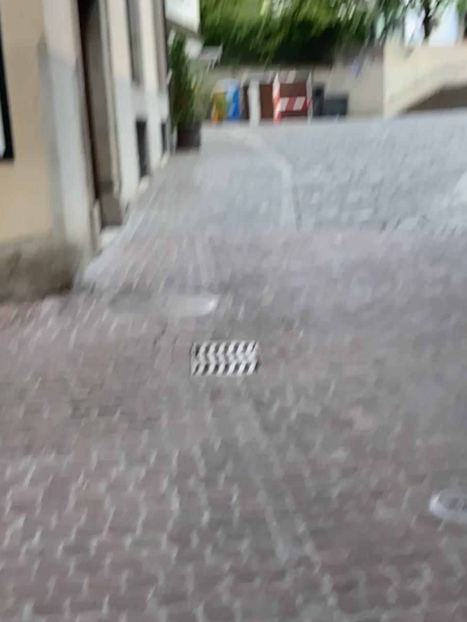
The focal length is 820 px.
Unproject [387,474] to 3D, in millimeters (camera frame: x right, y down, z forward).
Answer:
(585, 620, 3096)

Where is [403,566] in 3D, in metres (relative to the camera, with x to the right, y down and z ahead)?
(0.52, 0.78, 2.50)

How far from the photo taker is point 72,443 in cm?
346

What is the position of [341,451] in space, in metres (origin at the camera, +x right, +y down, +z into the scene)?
(0.44, 0.57, 3.31)

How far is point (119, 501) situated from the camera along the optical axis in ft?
9.69

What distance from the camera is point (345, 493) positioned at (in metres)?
2.97

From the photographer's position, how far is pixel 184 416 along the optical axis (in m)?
3.73

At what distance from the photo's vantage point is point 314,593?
239cm

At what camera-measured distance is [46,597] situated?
7.82ft

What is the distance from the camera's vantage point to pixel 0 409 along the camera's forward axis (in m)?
3.87

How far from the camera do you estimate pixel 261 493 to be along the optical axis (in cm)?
300

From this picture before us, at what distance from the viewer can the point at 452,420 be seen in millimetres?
3535
